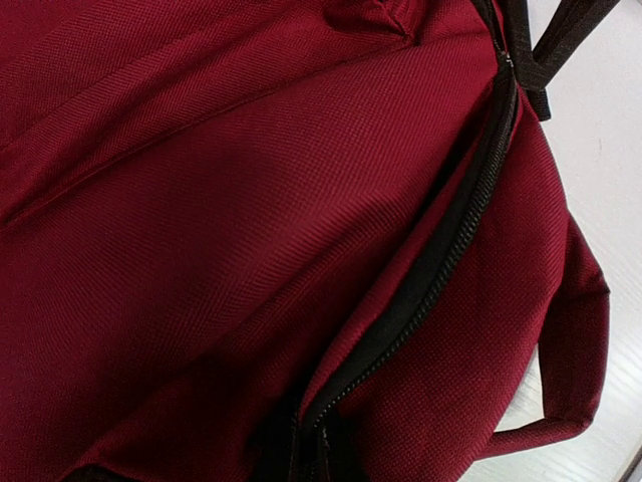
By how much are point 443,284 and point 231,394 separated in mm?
71

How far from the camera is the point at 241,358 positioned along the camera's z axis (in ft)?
0.312

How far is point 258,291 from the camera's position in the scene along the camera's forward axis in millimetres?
94

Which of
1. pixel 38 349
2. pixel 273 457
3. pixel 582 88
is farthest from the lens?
pixel 582 88

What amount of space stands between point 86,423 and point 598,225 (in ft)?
0.782

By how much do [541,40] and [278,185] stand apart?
0.146 meters

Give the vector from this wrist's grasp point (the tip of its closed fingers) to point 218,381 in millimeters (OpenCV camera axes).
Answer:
(-29, -8, 1)

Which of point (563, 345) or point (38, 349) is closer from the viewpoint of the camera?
point (38, 349)

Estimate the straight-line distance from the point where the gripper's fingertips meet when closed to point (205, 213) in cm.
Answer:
6.6

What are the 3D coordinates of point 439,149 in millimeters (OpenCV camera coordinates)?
(42, -28, 106)

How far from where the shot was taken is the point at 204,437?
9.0cm

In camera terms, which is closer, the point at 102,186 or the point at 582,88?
the point at 102,186

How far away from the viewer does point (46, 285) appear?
0.088 metres

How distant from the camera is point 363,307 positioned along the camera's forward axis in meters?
0.091

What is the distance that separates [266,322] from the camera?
3.82 inches

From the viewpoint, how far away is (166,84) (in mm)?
100

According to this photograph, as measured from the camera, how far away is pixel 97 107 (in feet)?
0.308

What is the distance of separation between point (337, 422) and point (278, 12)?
0.424ft

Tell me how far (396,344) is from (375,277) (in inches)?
0.86

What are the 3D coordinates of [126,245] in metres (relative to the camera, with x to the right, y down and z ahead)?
(-0.055, 0.003, 0.091)

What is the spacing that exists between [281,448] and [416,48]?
5.00 inches

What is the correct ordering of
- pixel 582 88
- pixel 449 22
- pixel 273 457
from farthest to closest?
pixel 582 88
pixel 449 22
pixel 273 457

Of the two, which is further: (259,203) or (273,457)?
(259,203)

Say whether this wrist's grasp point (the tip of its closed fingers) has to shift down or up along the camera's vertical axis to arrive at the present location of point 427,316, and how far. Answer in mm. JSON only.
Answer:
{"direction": "up", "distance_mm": 28}

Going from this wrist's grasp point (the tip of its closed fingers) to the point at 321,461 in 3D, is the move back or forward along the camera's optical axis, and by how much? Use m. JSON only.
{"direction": "back", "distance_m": 0.030}

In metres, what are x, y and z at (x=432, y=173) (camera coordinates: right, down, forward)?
(0.039, -0.020, 0.105)

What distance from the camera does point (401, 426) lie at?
0.261 ft
